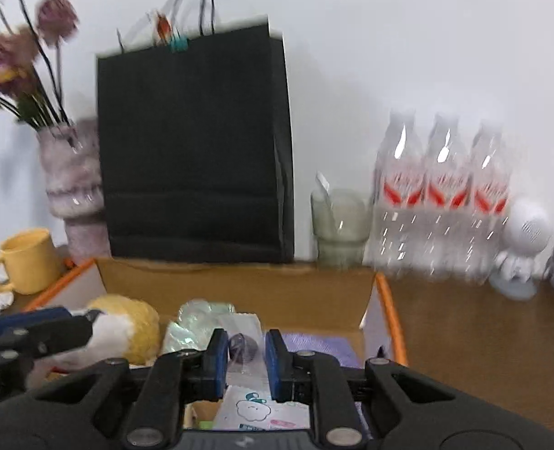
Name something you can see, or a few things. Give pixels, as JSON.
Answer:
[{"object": "clear plastic bag", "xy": [243, 351]}]

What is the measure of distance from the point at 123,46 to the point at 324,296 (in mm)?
497

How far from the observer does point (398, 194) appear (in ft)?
1.34

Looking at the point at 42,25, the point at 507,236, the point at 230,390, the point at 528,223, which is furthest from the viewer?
the point at 507,236

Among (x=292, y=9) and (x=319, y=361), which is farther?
(x=292, y=9)

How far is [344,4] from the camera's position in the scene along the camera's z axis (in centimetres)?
38.6

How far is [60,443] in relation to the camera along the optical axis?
0.04 m

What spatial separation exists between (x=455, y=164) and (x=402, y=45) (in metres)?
0.17

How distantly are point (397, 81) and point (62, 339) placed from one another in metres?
0.46

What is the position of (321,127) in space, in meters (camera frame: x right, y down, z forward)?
(0.064, -0.137, 0.458)

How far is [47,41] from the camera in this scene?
31.3 cm

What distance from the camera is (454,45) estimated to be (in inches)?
14.57

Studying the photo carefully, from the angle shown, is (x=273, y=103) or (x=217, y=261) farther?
(x=217, y=261)

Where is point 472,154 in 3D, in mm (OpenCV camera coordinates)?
(264, -100, 394)

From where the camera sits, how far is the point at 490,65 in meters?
0.36

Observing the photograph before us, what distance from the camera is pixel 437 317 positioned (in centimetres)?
36.3

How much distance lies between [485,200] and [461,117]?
0.393ft

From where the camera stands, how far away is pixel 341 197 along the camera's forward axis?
47.6 cm
